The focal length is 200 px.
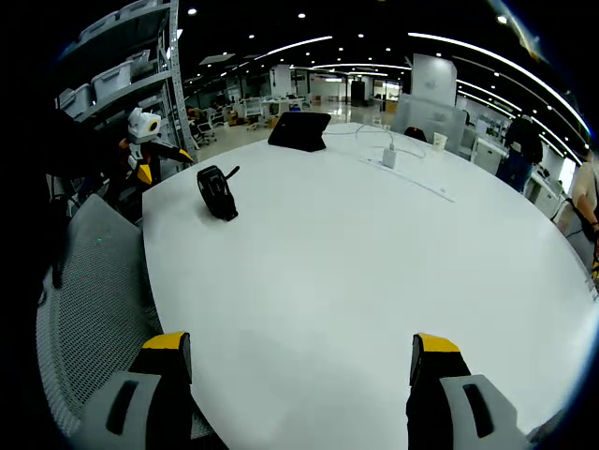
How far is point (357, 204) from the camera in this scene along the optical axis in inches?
13.64

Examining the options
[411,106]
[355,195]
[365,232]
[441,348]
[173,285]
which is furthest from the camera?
[411,106]

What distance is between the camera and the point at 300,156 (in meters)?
0.536

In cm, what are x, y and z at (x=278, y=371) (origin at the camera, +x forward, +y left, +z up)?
(15.9, 2.3, -12.9)

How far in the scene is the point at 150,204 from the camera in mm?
435

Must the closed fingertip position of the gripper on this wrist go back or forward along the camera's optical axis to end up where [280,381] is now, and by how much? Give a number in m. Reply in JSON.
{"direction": "forward", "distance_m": 0.027}

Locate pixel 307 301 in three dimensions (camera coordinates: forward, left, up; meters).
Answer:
(0.217, -0.006, -0.072)

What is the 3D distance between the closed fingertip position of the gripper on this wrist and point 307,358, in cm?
7.1

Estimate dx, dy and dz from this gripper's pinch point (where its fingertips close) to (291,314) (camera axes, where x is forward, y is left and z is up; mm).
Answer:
(80, 16, -22)

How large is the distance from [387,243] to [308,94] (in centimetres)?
590.8

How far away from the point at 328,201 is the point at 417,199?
0.635 ft

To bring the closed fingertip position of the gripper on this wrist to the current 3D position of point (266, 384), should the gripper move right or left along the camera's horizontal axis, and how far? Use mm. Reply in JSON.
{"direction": "left", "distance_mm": 38}

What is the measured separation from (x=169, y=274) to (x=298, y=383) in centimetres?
23.9

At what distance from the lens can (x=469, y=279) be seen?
211mm

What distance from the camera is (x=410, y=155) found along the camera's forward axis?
1.815 feet

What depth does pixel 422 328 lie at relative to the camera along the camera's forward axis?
17.7cm

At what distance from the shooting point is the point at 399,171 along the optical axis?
45.4cm

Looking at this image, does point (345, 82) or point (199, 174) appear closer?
point (199, 174)

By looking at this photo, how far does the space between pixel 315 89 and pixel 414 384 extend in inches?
246.96

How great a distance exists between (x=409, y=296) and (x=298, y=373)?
0.508 ft

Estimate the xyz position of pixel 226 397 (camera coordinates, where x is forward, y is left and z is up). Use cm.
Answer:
(13.6, 7.3, -15.5)

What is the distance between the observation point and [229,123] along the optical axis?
4.082 metres

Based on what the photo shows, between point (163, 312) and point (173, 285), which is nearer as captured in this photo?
point (163, 312)

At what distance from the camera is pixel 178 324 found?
193mm

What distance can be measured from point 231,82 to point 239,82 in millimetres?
229

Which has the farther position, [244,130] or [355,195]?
[244,130]

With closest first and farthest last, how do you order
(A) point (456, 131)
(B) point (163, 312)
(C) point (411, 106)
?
1. (B) point (163, 312)
2. (A) point (456, 131)
3. (C) point (411, 106)
